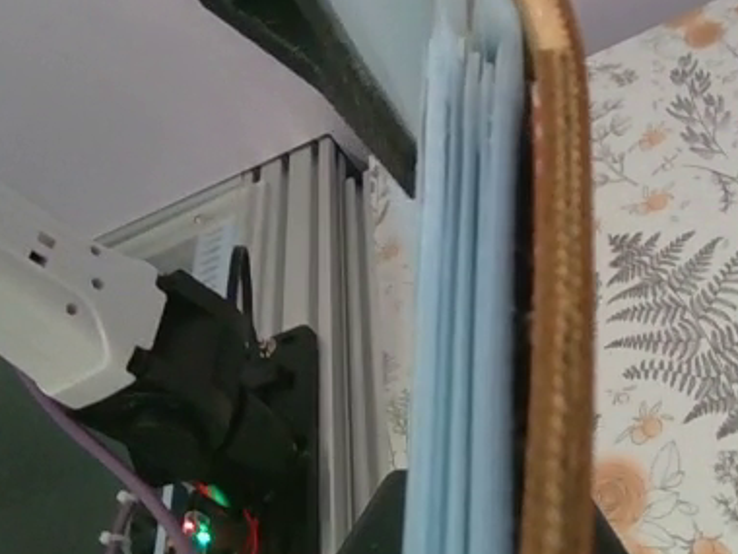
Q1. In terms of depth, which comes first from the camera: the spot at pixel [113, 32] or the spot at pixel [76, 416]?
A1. the spot at pixel [76, 416]

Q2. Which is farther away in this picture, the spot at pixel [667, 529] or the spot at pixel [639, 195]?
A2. the spot at pixel [639, 195]

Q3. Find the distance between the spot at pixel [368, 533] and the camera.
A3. 7.8 cm

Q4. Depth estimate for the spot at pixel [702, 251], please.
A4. 47.0 cm

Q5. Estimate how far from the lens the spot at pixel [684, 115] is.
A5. 54.0 cm

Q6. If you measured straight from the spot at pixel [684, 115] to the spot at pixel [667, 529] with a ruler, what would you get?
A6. 28.3 cm

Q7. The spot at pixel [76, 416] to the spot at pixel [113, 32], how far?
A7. 34.9 cm

